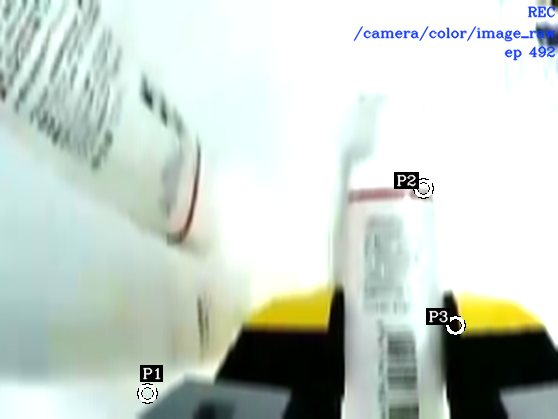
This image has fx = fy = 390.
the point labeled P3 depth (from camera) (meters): 0.09
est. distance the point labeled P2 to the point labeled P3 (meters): 0.05
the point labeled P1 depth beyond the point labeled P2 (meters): 0.03
